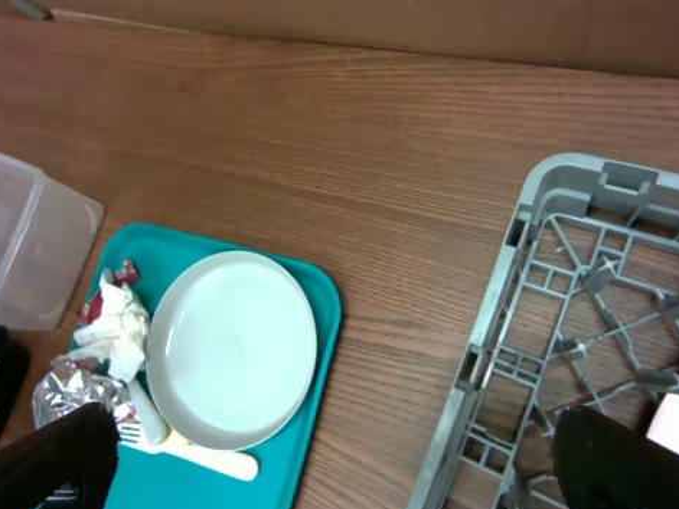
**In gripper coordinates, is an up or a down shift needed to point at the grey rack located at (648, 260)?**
You'd move down.

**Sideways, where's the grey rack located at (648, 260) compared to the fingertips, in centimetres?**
23.5cm to the right.

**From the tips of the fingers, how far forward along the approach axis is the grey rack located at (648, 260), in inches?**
9.8in or so.

